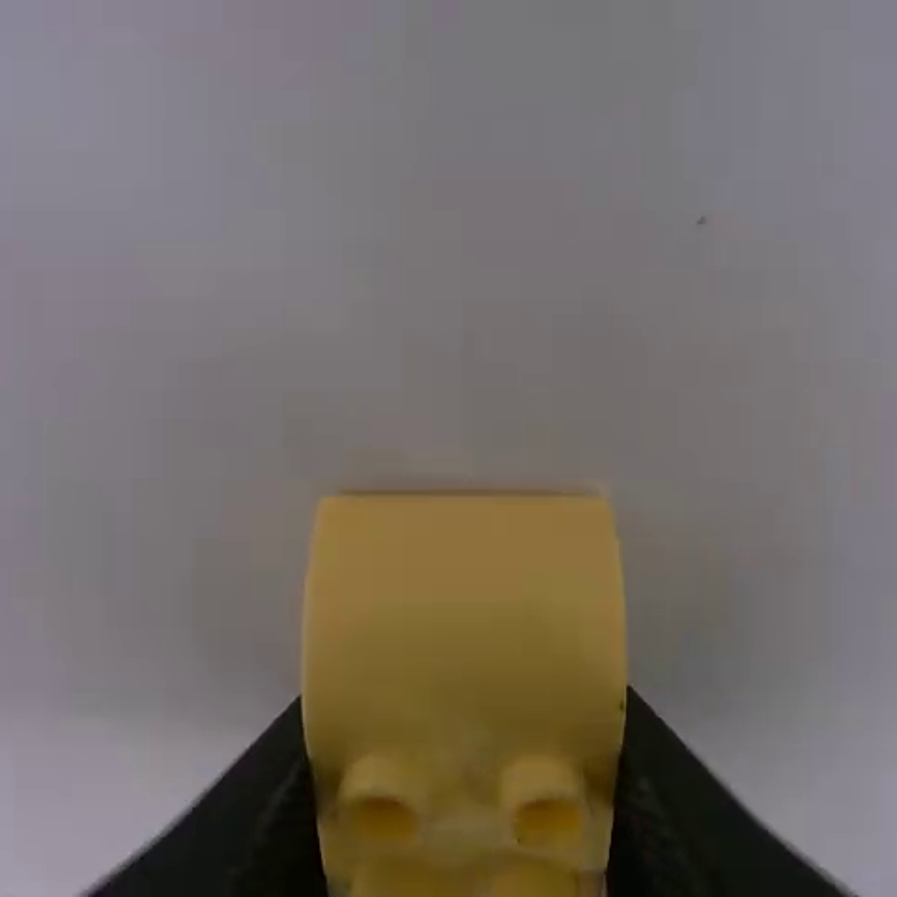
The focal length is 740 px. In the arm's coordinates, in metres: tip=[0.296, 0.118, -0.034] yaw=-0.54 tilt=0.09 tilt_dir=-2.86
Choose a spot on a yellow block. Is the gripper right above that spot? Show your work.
Yellow block: at (462, 628)
Where the gripper would land: (469, 726)
Offset right in the image ≈ 0.000 m
Offset up in the image ≈ 0.027 m
Image right, in the arm's axes = (cos(yaw), sin(yaw)) = (cos(-0.54), sin(-0.54)) = (0.858, -0.514)
Image up, in the arm's axes = (-sin(yaw), cos(yaw)) = (0.514, 0.858)
Move = offset right · image right + offset up · image up = 0.000 · (0.858, -0.514) + 0.027 · (0.514, 0.858) = (0.014, 0.023) m
Goal = tip + move = (0.296, 0.118) + (0.014, 0.023) = (0.310, 0.141) m
Length of the move = √(0.014² + 0.023²) = 0.027 m
Lined up (within 0.02 m)? 0.027 ≥ 0.02, so no
